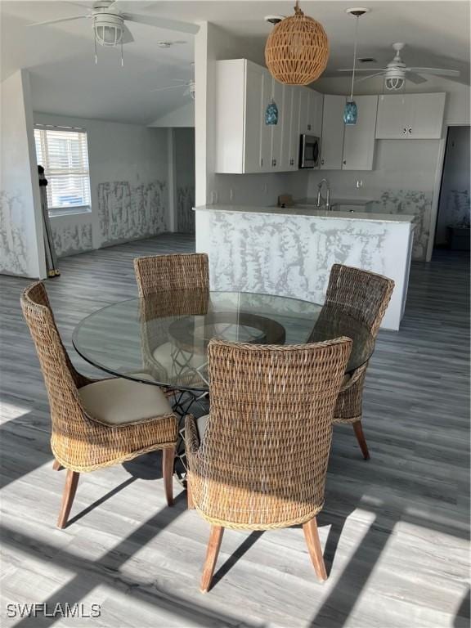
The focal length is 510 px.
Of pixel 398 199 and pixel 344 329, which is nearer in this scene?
pixel 344 329

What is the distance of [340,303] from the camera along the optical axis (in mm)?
2791

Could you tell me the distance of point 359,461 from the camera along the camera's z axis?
262cm

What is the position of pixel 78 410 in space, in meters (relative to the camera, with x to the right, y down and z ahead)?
(-0.59, 0.37, 1.92)

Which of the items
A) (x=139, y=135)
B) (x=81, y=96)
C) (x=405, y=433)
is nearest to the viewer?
(x=405, y=433)

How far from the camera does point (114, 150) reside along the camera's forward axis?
8.70m

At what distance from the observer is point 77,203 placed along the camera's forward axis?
26.8 ft

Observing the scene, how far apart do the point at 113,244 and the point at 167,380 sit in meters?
7.38

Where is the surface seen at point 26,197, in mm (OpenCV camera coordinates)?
(-2464, -1374, 5988)

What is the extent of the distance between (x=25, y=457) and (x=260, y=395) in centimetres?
167

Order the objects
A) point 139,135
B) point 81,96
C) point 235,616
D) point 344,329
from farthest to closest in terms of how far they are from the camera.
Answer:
point 139,135 → point 81,96 → point 344,329 → point 235,616

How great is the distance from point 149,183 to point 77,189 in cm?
186

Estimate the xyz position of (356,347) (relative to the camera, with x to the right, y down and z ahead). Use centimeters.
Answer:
(53, 14, 221)

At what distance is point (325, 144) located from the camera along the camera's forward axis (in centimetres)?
757

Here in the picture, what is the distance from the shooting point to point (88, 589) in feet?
5.96

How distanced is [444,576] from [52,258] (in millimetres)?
5842

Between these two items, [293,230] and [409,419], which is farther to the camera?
[293,230]

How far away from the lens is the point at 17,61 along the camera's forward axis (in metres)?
5.36

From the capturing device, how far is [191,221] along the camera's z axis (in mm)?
10734

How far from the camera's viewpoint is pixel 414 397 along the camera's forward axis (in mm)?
3350

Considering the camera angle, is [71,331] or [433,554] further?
[71,331]

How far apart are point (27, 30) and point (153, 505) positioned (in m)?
4.65

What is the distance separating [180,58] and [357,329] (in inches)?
199
